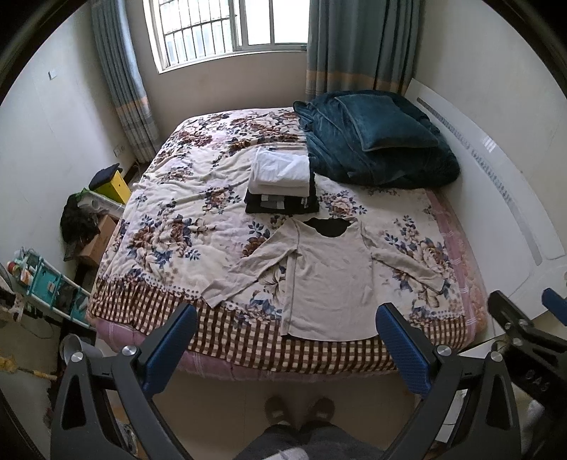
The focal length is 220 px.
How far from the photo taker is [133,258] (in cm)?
74.7

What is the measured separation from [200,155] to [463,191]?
1456mm

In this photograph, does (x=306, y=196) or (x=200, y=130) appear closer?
(x=306, y=196)

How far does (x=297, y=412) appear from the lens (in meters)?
0.896

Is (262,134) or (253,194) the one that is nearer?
(253,194)

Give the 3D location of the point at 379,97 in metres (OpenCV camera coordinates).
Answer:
(0.577, -0.868, 1.039)

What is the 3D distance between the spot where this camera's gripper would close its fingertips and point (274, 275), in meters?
0.593

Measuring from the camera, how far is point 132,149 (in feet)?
5.824

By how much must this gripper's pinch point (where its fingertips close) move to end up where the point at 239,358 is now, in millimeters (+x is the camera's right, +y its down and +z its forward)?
(-142, 332, 444)

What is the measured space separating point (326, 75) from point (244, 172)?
3.647 ft

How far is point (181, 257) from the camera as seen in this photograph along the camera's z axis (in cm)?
74.9

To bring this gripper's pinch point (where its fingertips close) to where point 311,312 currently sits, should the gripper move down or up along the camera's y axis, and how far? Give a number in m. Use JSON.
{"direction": "down", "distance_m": 0.198}

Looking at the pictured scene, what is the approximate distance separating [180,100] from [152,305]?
188.2 cm

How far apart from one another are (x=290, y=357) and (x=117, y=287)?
719mm

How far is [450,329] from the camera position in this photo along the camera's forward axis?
568 millimetres

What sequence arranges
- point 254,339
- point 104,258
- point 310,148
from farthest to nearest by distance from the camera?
point 310,148 → point 104,258 → point 254,339

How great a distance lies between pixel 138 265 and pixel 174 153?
79.5 centimetres

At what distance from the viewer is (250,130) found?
1259mm

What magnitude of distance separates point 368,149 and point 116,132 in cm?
226.7

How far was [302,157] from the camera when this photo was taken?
823mm

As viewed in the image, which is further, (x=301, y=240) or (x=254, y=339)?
(x=301, y=240)

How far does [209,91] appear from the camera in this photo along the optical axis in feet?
5.092

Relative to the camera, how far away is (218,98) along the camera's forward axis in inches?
63.85

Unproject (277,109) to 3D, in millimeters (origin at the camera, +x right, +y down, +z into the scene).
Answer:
(-66, -981, 1447)

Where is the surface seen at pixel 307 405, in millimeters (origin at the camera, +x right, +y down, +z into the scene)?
(117, 914, 920)

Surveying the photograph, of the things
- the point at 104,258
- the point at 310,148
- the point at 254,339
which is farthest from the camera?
the point at 310,148

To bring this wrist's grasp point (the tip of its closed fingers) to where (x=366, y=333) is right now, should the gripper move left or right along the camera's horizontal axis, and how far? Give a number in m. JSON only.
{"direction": "right", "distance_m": 0.250}
